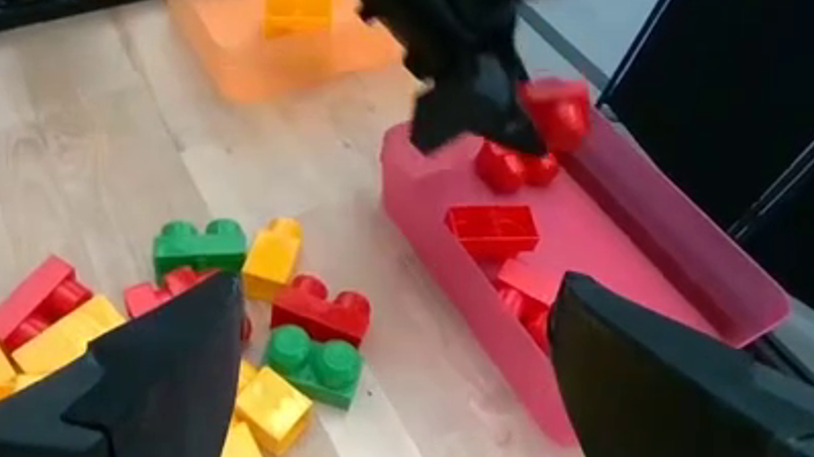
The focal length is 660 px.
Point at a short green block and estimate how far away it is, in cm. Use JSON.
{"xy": [211, 249], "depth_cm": 45.3}
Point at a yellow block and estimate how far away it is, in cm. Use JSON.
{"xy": [276, 409], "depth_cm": 39.0}
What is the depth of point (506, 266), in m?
0.468
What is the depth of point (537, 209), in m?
0.547
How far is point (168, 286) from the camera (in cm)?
44.2
